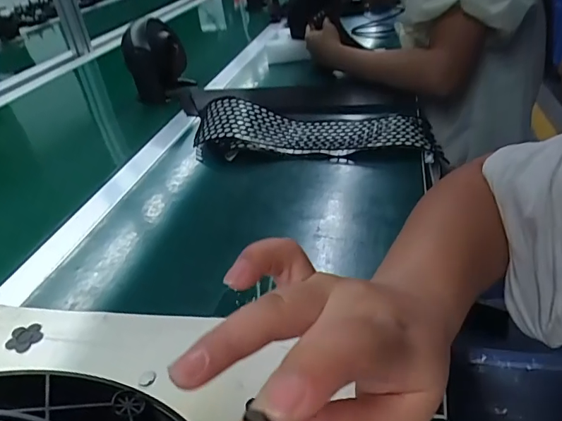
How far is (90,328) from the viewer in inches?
14.36

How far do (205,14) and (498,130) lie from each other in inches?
71.81

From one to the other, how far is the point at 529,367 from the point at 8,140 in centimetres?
158.4

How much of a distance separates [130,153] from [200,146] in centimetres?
85.5

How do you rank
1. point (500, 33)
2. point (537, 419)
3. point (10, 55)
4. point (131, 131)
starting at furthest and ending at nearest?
point (10, 55)
point (131, 131)
point (500, 33)
point (537, 419)

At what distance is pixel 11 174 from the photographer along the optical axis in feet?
5.09

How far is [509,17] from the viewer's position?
66.1 cm

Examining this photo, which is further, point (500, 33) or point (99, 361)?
point (500, 33)

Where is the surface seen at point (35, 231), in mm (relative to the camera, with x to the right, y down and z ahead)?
(-880, 76, 1643)

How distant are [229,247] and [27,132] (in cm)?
130.9

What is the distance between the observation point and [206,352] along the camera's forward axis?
149 millimetres

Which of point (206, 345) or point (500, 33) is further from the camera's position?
point (500, 33)

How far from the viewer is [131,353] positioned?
0.34m

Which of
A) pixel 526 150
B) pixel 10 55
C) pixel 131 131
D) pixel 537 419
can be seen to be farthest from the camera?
pixel 10 55

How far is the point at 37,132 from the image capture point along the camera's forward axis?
1462 mm

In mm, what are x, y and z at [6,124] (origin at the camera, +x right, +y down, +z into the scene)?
(-871, -274, 1459)

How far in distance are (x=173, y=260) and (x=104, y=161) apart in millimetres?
1141

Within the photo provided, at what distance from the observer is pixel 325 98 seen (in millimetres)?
784

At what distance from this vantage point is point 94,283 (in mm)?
415

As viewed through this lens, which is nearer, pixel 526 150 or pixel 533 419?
pixel 526 150

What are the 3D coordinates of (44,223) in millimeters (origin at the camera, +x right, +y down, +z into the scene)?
(-842, 48, 1629)

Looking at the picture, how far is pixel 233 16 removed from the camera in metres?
2.45

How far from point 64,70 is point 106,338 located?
1.18 metres
